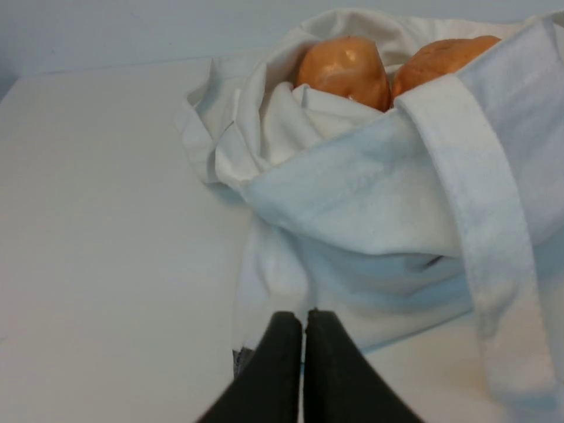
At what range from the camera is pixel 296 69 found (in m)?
0.332

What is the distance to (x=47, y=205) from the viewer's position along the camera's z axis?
40.2 centimetres

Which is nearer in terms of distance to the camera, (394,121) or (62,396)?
(394,121)

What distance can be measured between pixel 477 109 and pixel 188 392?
0.192 metres

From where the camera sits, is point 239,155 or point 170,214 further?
point 170,214

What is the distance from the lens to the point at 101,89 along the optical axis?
1.761 feet

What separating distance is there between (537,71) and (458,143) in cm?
7.6

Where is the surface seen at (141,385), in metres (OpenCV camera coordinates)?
(-0.073, 0.090, 0.277)

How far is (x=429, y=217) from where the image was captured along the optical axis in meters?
0.239

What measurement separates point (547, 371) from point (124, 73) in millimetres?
489

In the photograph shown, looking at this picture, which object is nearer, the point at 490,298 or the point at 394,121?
the point at 490,298

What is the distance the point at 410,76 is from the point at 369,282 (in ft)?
0.391

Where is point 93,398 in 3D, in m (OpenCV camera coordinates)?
(-0.097, 0.096, 0.274)

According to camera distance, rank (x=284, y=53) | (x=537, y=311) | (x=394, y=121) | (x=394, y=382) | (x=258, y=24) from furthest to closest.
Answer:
(x=258, y=24) → (x=284, y=53) → (x=394, y=382) → (x=394, y=121) → (x=537, y=311)

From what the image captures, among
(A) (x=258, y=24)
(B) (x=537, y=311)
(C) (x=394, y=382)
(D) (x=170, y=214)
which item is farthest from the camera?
(A) (x=258, y=24)

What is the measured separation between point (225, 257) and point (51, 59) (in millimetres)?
357

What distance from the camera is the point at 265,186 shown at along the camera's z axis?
0.786 ft

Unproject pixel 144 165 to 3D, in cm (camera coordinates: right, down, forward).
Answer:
(-11.0, -3.6, 42.8)

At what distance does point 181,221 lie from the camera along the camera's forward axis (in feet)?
1.224

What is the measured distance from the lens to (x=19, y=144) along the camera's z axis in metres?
0.473

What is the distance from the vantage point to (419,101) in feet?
0.685

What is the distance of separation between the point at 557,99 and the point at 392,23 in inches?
5.63

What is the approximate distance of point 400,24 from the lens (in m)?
0.355
